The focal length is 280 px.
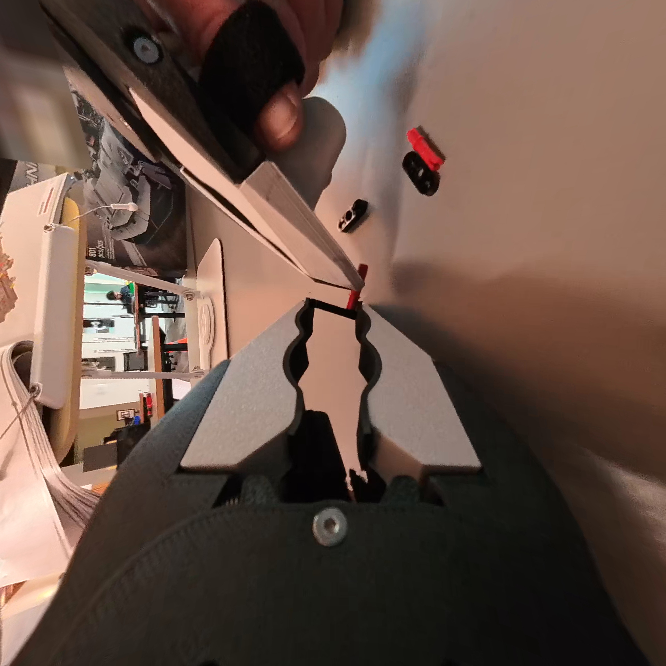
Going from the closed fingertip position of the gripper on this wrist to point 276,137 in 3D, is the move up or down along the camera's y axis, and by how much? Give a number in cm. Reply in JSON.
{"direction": "up", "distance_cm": 5.4}

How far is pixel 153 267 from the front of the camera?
0.577 m

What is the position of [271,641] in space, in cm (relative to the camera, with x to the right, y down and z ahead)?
(-0.8, 4.2, 3.8)

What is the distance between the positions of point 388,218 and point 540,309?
0.080 meters

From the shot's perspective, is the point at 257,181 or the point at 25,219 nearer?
the point at 257,181

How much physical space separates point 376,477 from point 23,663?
0.129m

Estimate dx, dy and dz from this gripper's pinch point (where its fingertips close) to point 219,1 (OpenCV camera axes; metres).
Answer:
(-0.034, -0.082, -0.069)

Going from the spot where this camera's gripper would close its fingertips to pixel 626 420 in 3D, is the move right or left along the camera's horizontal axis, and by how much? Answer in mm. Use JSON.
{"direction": "right", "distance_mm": 76}

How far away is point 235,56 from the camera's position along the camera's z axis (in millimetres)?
88

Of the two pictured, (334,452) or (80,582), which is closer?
(80,582)

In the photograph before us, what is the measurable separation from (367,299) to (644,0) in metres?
0.119

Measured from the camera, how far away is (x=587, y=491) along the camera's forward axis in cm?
7.9

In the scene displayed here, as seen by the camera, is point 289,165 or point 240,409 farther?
point 289,165

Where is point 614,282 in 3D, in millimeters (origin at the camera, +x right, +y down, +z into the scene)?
(75, -13, 74)

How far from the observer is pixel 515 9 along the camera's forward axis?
9.2cm

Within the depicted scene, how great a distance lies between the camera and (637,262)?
2.79 inches

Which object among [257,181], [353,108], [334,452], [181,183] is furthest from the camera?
[181,183]

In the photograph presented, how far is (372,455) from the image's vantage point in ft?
0.235

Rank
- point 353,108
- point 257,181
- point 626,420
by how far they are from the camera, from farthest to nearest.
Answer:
1. point 353,108
2. point 257,181
3. point 626,420

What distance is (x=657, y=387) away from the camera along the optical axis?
69 mm

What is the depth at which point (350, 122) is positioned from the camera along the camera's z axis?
0.523ft

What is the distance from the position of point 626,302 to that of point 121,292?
239.24 inches

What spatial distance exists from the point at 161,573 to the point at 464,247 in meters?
0.123

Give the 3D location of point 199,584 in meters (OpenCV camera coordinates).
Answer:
(-0.020, 0.038, 0.043)

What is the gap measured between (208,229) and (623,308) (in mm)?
487

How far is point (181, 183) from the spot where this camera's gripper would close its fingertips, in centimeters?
63.7

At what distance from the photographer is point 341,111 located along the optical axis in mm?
166
